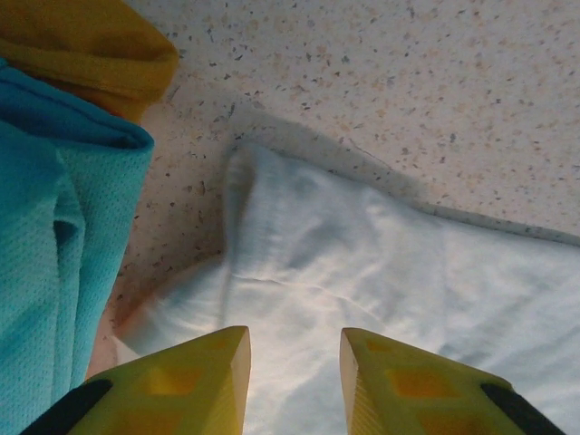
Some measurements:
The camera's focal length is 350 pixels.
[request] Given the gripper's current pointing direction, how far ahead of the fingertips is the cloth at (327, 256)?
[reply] 7.4cm
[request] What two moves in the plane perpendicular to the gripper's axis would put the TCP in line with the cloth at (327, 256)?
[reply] right by 1.5cm; down by 2.0cm
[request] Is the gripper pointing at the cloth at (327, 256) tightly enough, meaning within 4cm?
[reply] yes
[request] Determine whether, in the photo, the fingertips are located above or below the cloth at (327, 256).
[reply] below
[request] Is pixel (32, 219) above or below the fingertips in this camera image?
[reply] above
